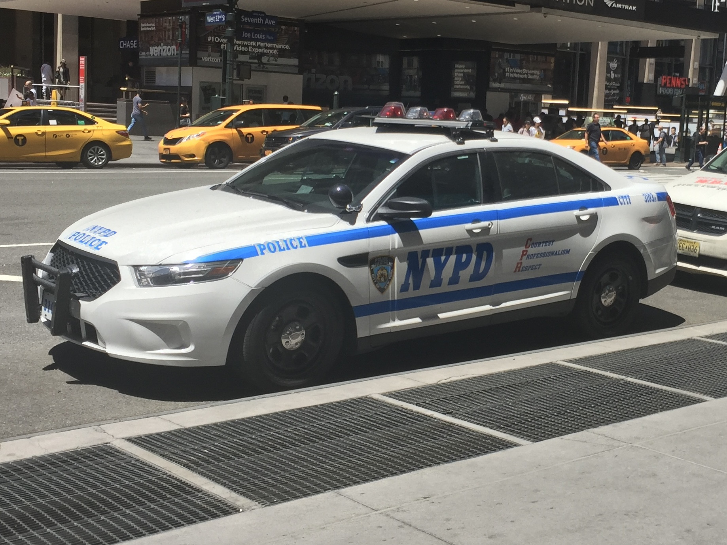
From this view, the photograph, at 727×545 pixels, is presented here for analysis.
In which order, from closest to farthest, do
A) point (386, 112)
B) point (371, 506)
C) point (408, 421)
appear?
point (371, 506) < point (408, 421) < point (386, 112)

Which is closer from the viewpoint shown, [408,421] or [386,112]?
[408,421]

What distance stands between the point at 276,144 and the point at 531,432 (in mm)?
20318

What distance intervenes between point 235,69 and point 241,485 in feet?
104

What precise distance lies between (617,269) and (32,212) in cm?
856

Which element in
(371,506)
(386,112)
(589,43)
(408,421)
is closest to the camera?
(371,506)

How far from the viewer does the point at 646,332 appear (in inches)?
306

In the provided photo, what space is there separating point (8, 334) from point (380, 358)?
2706 millimetres

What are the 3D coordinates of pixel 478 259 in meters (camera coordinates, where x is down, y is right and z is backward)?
(-0.09, 0.78, -6.52)

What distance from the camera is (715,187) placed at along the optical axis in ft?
33.5

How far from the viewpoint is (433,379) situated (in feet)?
20.0

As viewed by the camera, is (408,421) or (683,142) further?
(683,142)

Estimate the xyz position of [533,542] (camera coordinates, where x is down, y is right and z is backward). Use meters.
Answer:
(1.04, 0.65, -3.71)

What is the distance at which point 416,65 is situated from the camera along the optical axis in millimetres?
46250

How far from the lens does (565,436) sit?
16.4 feet

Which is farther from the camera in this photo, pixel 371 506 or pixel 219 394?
pixel 219 394

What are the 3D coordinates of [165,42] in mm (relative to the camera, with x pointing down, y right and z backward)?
(-8691, -7478, -36469)

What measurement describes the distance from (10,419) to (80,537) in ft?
5.76

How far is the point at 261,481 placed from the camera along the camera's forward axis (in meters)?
4.34

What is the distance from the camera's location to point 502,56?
46.9 m

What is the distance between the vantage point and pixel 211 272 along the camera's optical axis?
545 centimetres

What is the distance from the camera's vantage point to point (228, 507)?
4008 millimetres

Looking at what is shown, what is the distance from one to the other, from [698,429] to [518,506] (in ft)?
5.19
